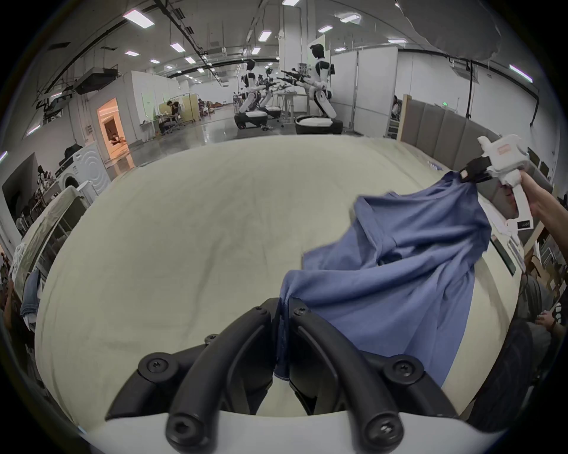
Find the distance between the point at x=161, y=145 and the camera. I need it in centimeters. 338.7
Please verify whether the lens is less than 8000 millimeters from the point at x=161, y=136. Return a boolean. true
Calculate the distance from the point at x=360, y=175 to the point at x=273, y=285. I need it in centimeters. 43.4
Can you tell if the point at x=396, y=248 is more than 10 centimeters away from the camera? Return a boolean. true
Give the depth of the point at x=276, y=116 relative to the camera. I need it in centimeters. 401.6
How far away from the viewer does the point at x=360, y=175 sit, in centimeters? 47.8
